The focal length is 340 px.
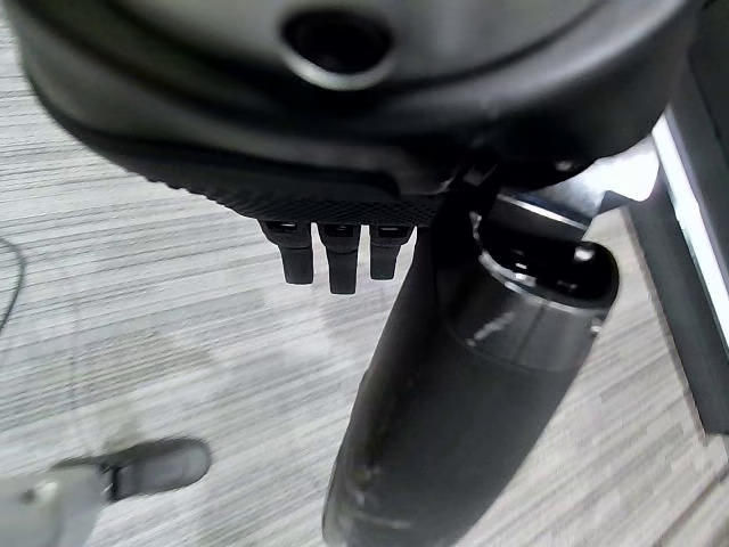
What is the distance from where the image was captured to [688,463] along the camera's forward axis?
0.921 meters

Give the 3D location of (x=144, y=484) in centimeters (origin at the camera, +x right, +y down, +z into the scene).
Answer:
(-31.9, 26.6, 46.0)

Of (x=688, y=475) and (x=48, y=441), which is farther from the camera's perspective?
(x=688, y=475)

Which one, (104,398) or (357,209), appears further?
(104,398)

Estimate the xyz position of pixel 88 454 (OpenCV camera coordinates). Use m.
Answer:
(-0.406, 0.232, 0.472)

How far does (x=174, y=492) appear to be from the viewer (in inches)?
19.74

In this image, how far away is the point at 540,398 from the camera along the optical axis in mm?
77

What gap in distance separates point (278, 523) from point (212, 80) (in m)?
0.652

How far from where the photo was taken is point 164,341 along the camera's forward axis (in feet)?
1.733

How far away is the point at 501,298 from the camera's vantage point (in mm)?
67

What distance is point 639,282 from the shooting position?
97.3cm

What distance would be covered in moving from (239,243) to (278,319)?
14.6cm

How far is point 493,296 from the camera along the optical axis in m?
0.067

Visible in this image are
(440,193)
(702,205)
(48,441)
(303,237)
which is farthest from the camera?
(702,205)

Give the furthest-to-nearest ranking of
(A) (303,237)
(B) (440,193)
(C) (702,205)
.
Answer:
(C) (702,205) > (A) (303,237) > (B) (440,193)

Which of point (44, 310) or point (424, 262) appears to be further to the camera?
point (44, 310)

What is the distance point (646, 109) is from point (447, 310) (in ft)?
0.156

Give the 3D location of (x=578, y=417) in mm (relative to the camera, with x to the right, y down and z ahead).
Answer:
(463, 309, 814)

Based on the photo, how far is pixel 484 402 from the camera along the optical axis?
3.15 inches

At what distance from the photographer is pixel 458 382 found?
0.257ft

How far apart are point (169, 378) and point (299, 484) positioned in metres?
0.265

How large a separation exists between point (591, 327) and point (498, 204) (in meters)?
0.031

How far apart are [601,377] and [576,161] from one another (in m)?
0.984
